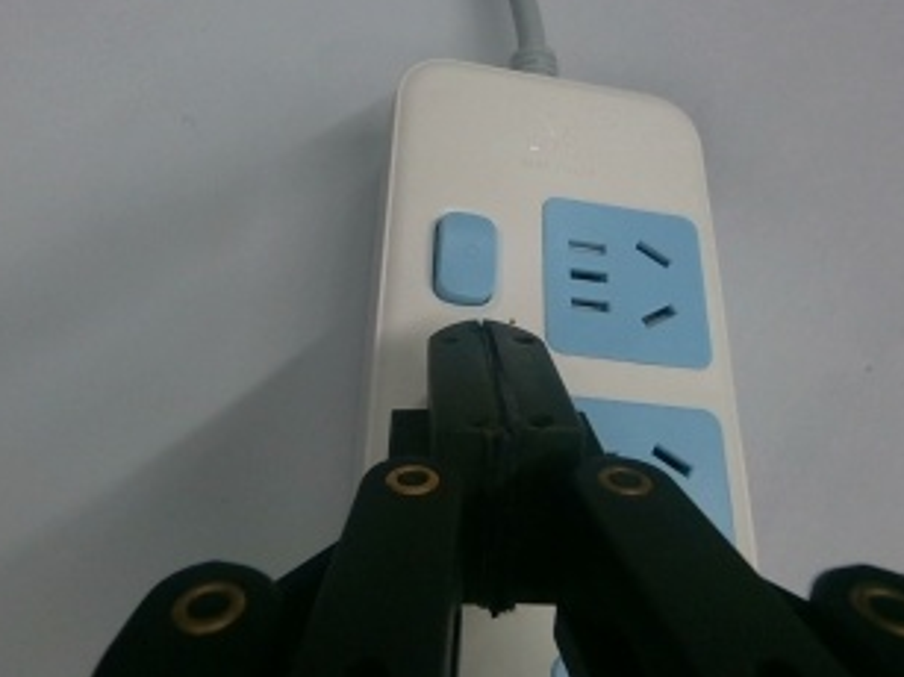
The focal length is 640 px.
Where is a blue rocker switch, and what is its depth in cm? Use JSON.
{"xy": [460, 257], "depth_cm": 12.1}
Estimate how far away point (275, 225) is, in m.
0.150
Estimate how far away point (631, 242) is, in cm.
13.1
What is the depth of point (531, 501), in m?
0.078
